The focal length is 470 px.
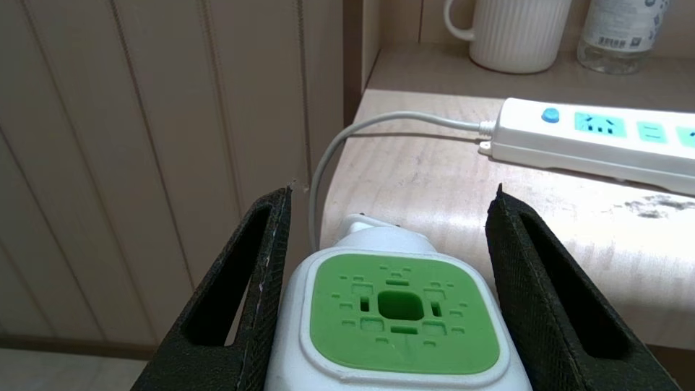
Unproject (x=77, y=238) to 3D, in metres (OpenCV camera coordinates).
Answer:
(-0.487, 0.079, 0.845)

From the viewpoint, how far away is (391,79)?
0.466 meters

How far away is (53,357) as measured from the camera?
40.74 inches

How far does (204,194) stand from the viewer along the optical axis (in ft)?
2.482

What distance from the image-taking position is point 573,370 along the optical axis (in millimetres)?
73

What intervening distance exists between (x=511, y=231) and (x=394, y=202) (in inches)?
7.54

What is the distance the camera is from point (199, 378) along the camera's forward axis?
71 mm

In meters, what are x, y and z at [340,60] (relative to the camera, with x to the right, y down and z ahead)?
(-0.008, -0.172, 0.612)

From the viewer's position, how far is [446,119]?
36.2 centimetres

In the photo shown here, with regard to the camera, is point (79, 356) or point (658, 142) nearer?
point (658, 142)

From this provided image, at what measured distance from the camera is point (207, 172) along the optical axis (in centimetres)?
73.3

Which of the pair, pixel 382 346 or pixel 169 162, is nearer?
pixel 382 346

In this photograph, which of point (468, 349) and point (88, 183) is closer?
point (468, 349)

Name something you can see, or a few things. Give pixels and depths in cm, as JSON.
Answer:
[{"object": "worktop", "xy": [609, 259], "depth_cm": 27.1}, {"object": "power strip", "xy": [623, 147], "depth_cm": 30.6}]

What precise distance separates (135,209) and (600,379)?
0.823 meters

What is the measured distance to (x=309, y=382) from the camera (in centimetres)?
7.5

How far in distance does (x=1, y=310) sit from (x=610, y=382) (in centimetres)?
123.5

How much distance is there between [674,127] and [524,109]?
0.101m
